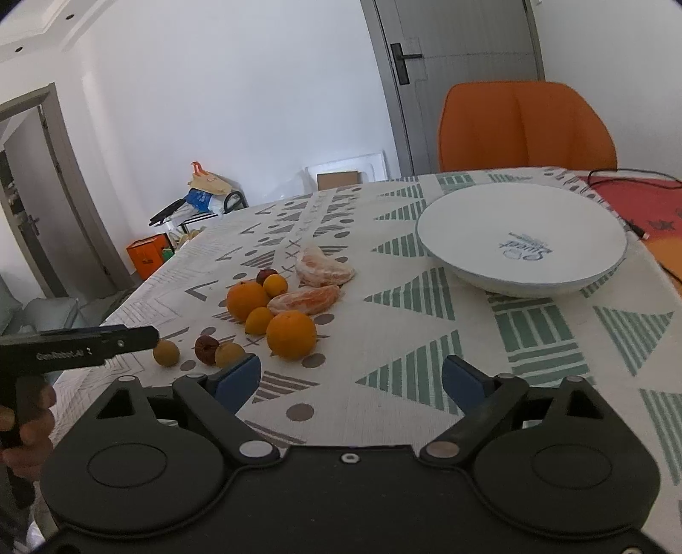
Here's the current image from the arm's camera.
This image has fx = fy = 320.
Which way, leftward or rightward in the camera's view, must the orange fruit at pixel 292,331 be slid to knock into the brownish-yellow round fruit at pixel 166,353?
Leftward.

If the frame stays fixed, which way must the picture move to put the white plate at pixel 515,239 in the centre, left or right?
Left.

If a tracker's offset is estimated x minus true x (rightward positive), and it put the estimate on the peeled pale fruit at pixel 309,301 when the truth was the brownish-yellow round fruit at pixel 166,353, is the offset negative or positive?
Positive.

